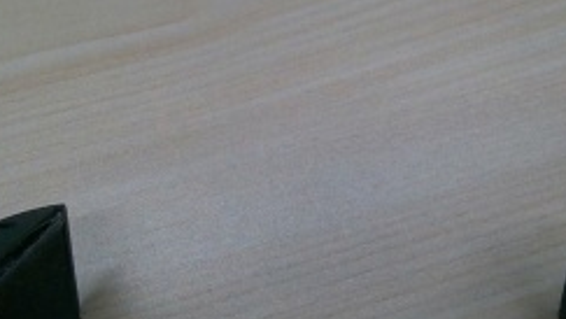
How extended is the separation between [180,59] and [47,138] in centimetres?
3.8

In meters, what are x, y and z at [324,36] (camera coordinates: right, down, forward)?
(0.011, -0.032, 0.136)

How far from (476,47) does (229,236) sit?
3.15 inches

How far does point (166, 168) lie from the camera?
11.7cm

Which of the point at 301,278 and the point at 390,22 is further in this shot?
the point at 390,22

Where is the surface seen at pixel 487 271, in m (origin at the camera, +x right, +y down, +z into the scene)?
(0.043, 0.023, 0.105)

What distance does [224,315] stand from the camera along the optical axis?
10.0 cm

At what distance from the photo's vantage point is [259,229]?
4.30 inches

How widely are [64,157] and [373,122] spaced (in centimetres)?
7.4

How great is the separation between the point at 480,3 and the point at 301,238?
0.083 m

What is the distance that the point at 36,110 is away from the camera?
12.5 centimetres

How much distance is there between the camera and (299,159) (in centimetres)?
11.8

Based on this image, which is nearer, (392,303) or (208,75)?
(392,303)

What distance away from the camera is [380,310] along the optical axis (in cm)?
10.0

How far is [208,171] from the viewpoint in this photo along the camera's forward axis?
4.58 inches

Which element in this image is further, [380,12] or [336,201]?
[380,12]

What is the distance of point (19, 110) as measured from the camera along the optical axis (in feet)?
0.410

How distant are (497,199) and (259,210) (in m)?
0.053

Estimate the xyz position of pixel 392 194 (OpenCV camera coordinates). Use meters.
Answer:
(0.024, 0.008, 0.113)

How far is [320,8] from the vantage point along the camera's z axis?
5.53 inches
